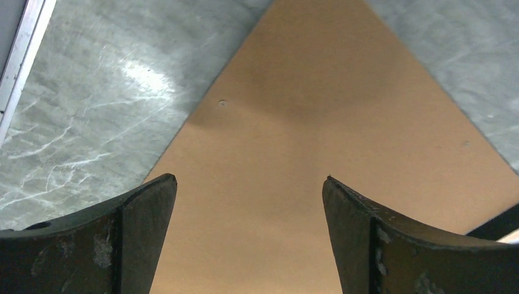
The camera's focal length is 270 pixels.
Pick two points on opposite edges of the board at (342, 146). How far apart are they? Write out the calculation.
True span ~ 26.2 cm
Opposite edges: (169, 146), (491, 146)
Apparent span = 491 - 169 = 322 px
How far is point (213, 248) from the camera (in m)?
0.261
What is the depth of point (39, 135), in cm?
17.9
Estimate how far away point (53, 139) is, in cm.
18.1
